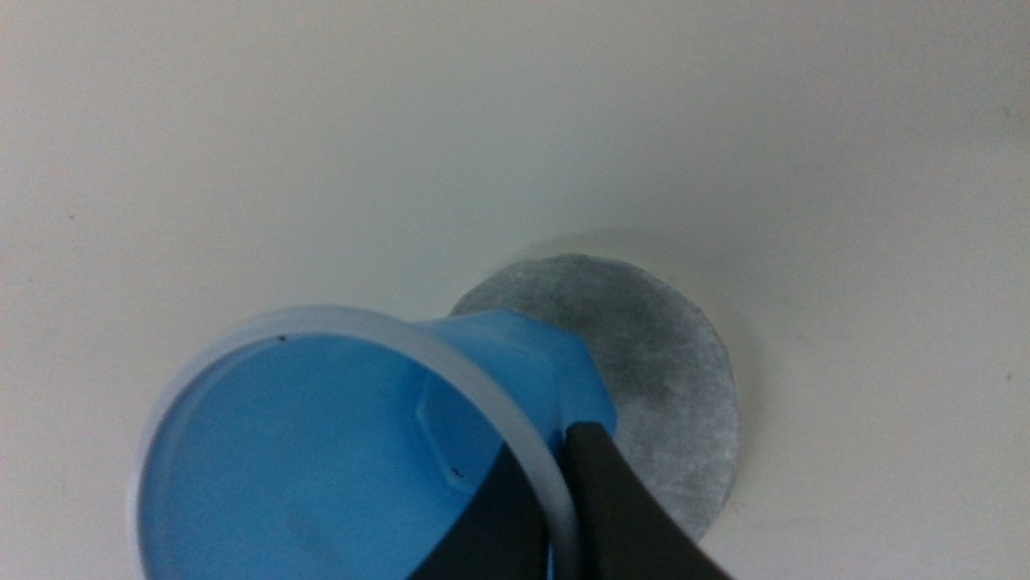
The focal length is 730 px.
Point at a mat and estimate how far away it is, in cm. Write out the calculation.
Pixel: (660, 355)
Endpoints: (521, 261), (736, 460)
Apparent span = √((736 - 521)² + (460 - 261)²) = 293 px
Real span ≈ 7.7 cm
Distance = focal length · real span / apparent span = 730 · 7.7 / 293 = 19.2 cm
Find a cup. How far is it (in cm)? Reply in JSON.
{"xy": [322, 451], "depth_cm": 14.9}
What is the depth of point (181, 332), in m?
0.235
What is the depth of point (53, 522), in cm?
23.8
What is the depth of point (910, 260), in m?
0.183
